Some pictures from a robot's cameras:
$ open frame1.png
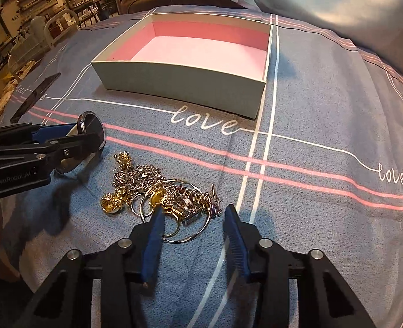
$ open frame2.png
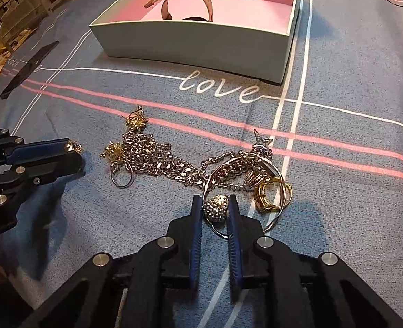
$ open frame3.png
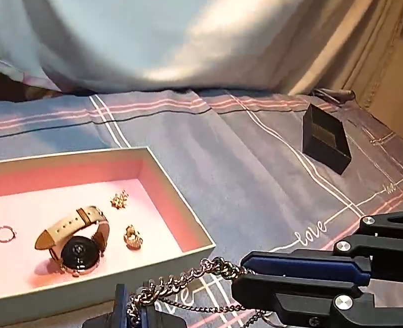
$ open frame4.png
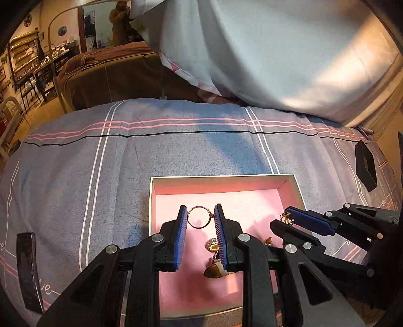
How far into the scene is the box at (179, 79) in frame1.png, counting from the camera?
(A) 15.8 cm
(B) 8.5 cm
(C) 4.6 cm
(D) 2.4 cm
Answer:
A
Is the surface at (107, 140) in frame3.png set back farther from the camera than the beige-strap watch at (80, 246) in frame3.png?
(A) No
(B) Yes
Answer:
B
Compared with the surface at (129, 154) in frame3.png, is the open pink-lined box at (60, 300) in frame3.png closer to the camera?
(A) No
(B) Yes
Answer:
B
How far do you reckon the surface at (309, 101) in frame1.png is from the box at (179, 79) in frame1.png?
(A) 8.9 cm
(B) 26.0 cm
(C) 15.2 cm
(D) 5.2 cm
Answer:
C
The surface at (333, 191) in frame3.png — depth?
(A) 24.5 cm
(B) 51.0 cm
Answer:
B
